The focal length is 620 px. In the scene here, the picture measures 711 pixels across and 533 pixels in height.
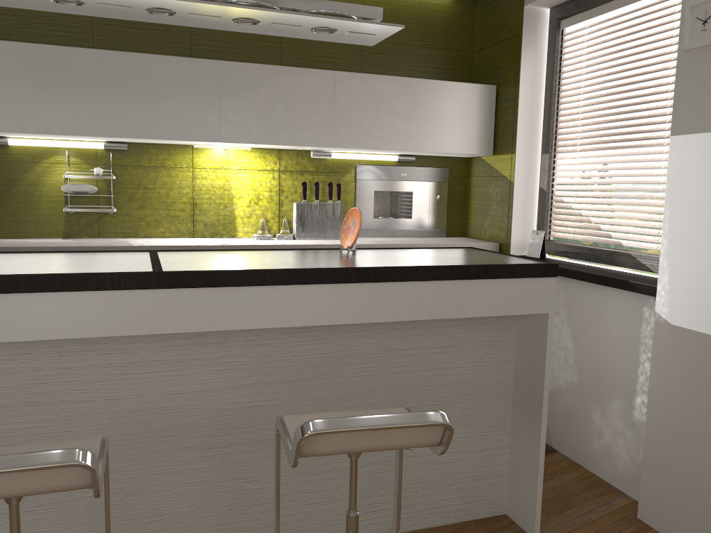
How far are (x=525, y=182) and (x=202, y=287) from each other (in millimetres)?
2436

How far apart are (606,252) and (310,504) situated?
6.47 feet

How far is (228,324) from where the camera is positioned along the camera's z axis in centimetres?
198

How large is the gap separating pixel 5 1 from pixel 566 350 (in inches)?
115

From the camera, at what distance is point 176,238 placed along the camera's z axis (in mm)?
3626

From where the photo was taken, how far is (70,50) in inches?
120

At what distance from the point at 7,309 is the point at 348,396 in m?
1.21

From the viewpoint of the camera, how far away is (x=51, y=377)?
2014 millimetres

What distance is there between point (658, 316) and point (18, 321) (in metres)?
2.37

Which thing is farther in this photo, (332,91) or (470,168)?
(470,168)

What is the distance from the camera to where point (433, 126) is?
12.3 feet

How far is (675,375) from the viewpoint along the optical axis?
249cm

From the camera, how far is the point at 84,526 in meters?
2.11

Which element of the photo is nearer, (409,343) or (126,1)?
(126,1)

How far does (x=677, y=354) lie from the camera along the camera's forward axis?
2.48m

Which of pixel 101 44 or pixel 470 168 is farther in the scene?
pixel 470 168

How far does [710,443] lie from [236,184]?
9.02 feet

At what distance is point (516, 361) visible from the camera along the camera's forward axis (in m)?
2.60

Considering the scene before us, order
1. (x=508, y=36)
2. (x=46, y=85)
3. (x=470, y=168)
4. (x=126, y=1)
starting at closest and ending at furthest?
(x=126, y=1) < (x=46, y=85) < (x=508, y=36) < (x=470, y=168)

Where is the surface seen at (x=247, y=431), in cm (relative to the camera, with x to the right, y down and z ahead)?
(-40, 61, 226)

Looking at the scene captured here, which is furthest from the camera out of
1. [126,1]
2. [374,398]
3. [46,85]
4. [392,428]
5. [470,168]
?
[470,168]

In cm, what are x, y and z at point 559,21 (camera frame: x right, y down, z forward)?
(118, -142, 355)

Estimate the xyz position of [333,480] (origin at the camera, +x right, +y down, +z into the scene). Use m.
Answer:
(-0.09, 0.84, 2.40)
